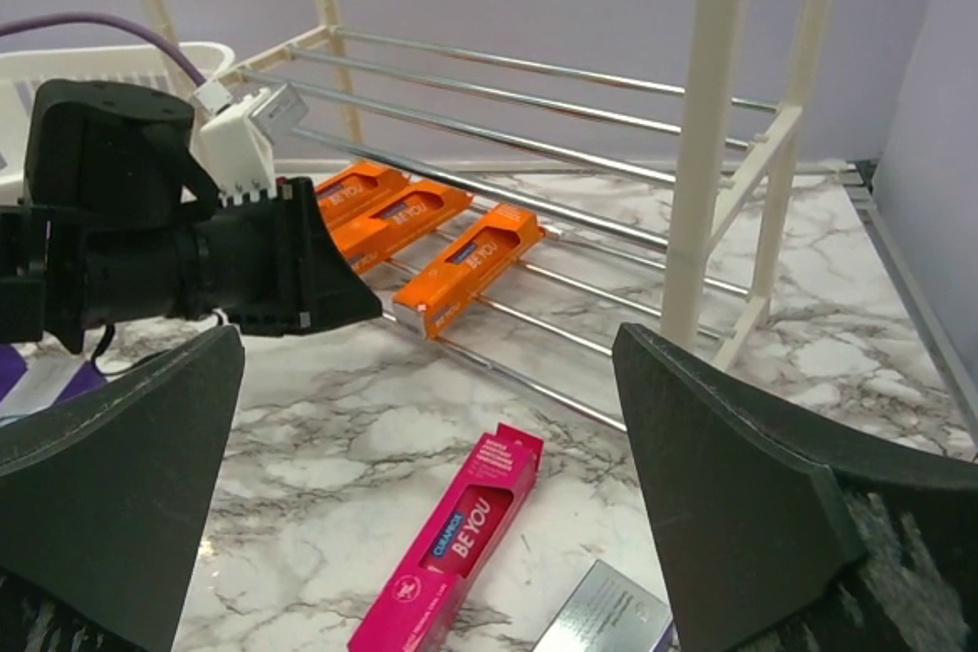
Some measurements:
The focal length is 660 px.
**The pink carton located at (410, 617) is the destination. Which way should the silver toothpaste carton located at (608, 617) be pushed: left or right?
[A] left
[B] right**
[A]

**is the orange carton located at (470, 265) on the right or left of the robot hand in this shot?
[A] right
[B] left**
[A]

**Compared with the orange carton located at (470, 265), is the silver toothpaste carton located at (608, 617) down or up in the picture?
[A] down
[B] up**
[A]

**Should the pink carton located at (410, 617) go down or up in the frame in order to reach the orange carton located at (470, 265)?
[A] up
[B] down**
[A]

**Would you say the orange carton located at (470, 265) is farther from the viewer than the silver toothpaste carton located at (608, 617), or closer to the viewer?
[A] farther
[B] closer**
[A]

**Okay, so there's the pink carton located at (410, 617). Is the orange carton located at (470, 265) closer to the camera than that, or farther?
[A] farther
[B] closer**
[A]

